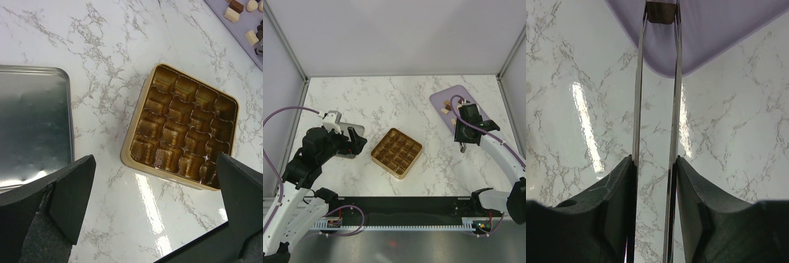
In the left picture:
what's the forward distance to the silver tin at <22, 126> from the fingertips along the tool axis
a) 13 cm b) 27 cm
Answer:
a
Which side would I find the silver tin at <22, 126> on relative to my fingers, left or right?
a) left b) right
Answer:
a
